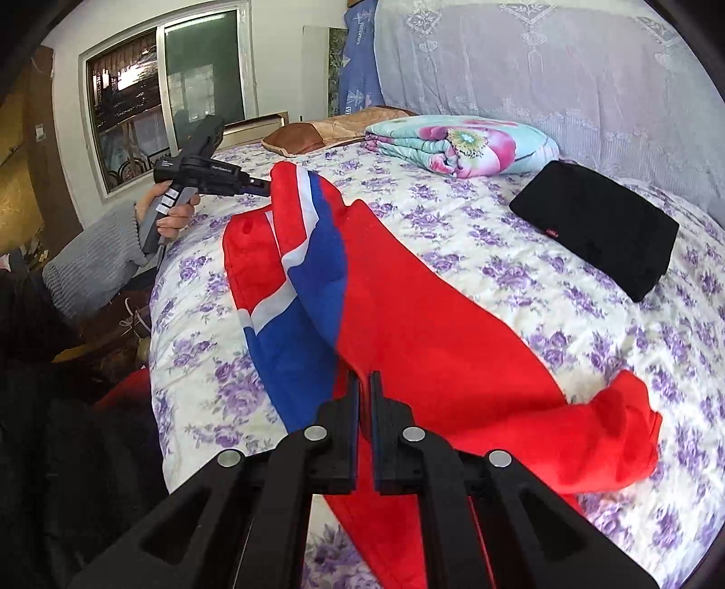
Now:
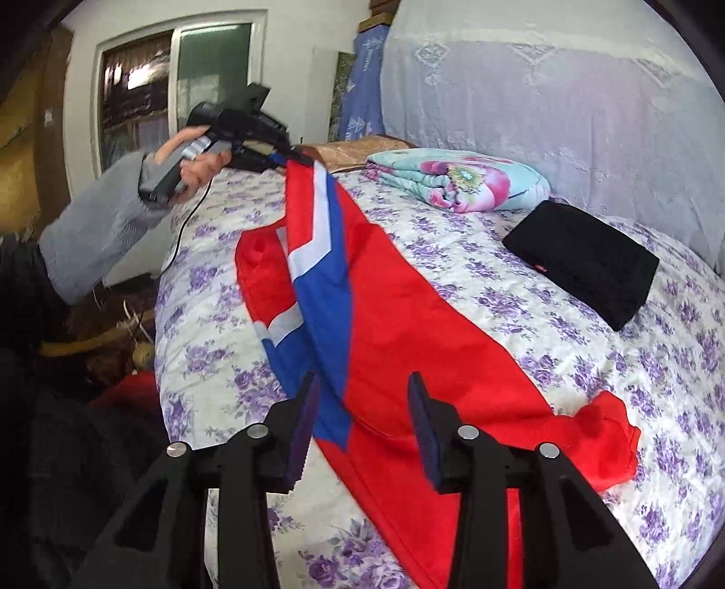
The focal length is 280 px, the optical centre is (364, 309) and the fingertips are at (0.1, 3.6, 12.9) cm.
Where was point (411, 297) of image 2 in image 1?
[402, 275]
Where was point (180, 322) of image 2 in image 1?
[169, 316]
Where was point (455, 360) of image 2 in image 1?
[451, 341]
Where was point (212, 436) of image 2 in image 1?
[190, 433]
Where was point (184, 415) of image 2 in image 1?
[167, 412]
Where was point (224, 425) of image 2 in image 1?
[202, 421]
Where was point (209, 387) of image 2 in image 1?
[190, 382]
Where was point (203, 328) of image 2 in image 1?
[190, 320]
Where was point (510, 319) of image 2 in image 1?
[518, 290]
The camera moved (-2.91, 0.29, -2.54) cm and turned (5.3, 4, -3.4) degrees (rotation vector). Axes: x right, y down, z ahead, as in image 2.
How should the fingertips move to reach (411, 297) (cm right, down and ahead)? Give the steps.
Match in image 1: (402, 275)
Lens distortion: small
Without the rotation = (402, 275) rotated by (-5.3, -4, 3.4) degrees = (383, 303)
Parallax in x = 383 - 411 = -28 px
Pixels from centre = 383 - 364 = 19 px
Depth = (focal length * move right - pixels from centre * move ahead) / parallax = (280 * (-2.91) - 19 * (-2.54)) / (-28) = (-814.8 - (-48.26)) / (-28) = -766.54 / (-28) = 27.4 cm
Right of the camera = (x - centre x) * depth / focal length = (411 - 364) * 27.4 / 280 = 4.6 cm
Down from the camera = (y - centre y) * depth / focal length = (297 - 309) * 27.4 / 280 = -1.2 cm
From the fingertips = (right, down, depth) - fingertips = (4.6, -1.2, 27.4) - (0.1, 3.6, 12.9) = (4.5, -4.8, 14.5) cm
If I closed now, would that point be between the fingertips? no
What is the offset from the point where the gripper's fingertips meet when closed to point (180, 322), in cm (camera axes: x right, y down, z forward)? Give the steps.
Match in image 1: (169, 316)
Lens distortion: too large to triangulate
Depth ≈ 27.3 cm
Right of the camera ≈ -21.4 cm
Down from the camera ≈ 1.5 cm
From the fingertips = (right, down, depth) - fingertips = (-21.4, 1.5, 27.3) - (0.1, 3.6, 12.9) = (-21.5, -2.1, 14.4) cm
If I closed now, would that point be between the fingertips? no
